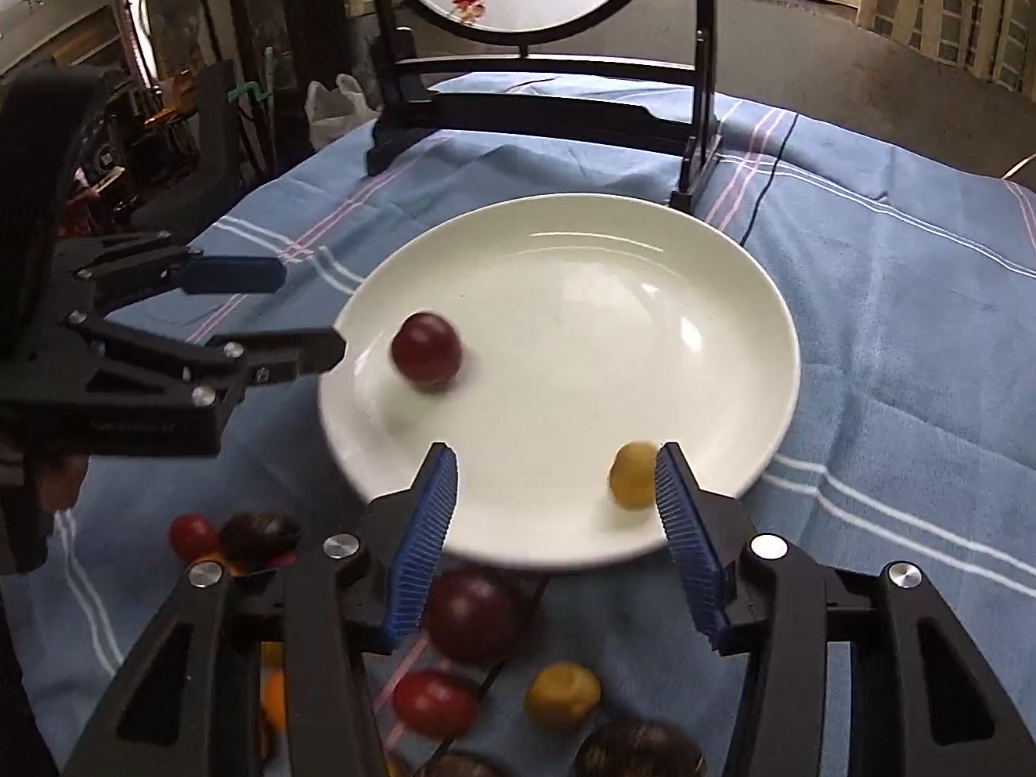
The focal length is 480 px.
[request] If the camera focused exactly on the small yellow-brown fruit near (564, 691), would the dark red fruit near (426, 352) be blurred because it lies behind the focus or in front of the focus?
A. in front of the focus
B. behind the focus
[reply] B. behind the focus
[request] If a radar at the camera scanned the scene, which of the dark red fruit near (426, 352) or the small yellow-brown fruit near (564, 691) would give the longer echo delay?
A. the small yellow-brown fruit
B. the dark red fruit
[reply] B. the dark red fruit
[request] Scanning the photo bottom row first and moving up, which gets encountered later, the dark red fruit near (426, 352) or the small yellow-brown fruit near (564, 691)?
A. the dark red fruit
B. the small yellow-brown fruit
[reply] A. the dark red fruit
